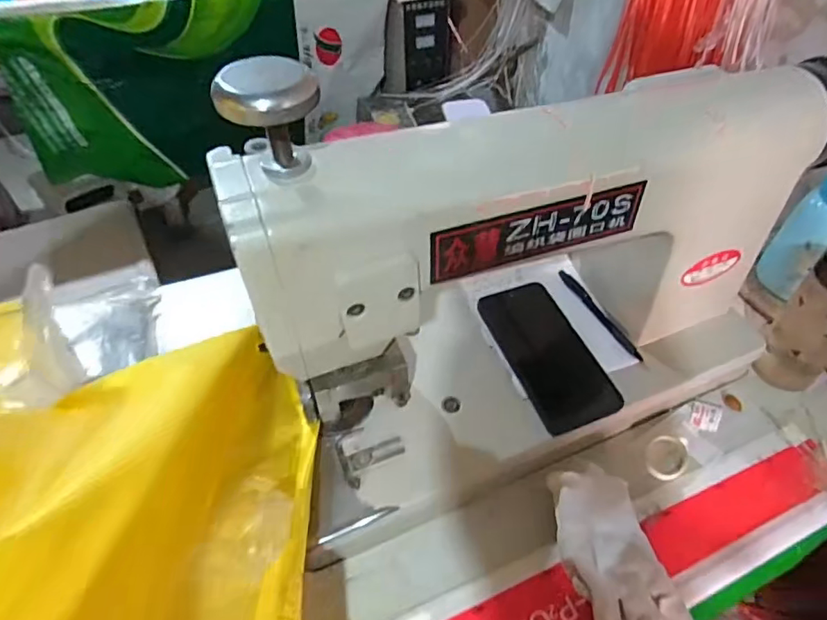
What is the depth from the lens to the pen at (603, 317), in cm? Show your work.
Edges: (560, 270), (642, 360)
Physical size across the line of sight ~ 12.9 cm
Apparent size = sqrt((642 - 560)**2 + (360 - 270)**2) = 122 px
Focal length ~ 540 px
Depth = focal length * physical size / apparent size = 540 * 12.9 / 122 = 57.1 cm
